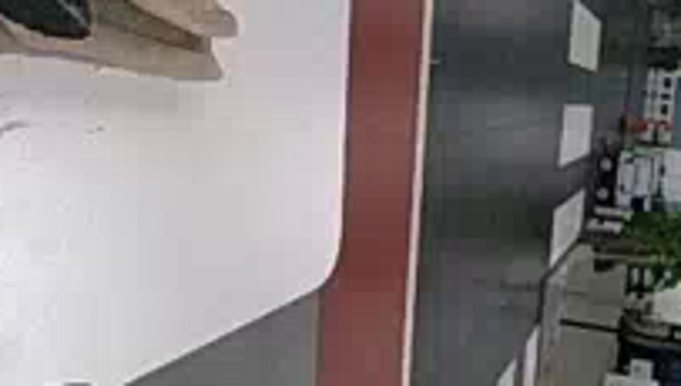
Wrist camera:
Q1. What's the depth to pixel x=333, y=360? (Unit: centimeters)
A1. about 254.8 cm

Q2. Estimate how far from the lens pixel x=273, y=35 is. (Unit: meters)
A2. about 0.488 m

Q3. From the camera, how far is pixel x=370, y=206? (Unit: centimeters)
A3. about 270.5 cm

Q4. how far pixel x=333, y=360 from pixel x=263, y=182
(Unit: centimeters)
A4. about 213.9 cm

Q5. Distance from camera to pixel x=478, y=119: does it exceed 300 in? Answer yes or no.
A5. no

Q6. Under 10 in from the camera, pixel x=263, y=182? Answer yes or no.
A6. no

